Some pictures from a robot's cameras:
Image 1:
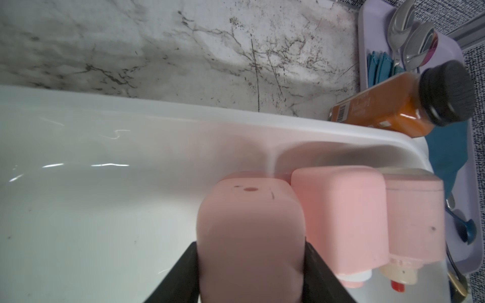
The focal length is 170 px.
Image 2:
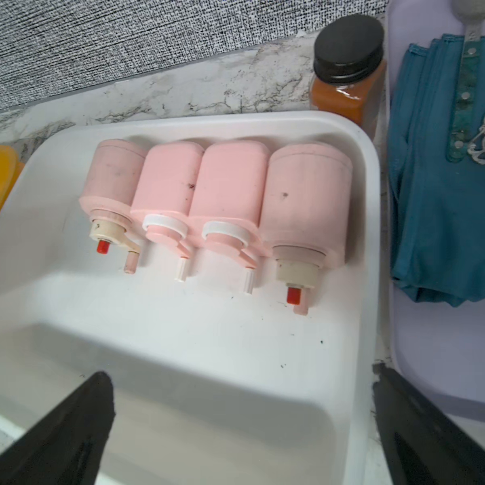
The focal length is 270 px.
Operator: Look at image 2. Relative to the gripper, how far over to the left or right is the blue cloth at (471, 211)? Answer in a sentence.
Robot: My estimate is 16.1 cm to the right.
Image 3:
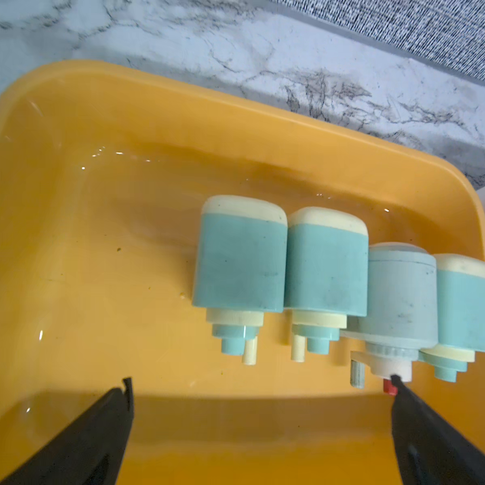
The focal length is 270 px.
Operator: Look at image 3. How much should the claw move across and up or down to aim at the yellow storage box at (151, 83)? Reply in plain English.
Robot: Needs 6.4 cm to the left and 9.7 cm up to point at the yellow storage box at (151, 83).
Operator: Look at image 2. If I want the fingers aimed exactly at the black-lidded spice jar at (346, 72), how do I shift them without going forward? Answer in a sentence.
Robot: It needs 6.6 cm to the right and 9.7 cm up.
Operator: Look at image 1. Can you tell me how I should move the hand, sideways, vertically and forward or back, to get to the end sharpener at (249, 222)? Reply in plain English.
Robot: Roughly 0.1 cm to the right, 3.3 cm up and 1.2 cm back.
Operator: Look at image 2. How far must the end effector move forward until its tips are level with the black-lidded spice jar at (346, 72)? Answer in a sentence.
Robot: It's 14.0 cm.
